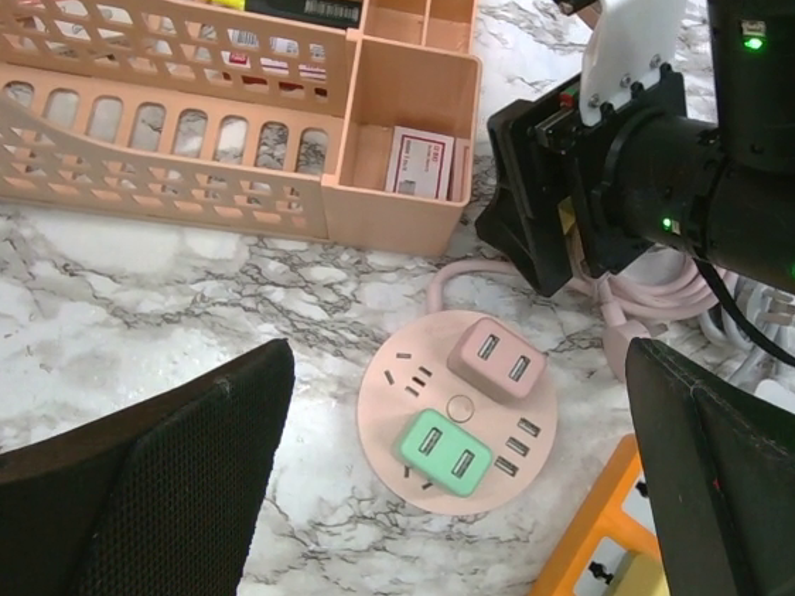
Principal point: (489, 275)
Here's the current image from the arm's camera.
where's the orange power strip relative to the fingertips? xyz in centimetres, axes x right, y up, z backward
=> (6.9, -12.1, -17.4)
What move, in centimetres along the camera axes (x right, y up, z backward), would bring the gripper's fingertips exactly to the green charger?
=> (-1.5, -6.0, -12.5)
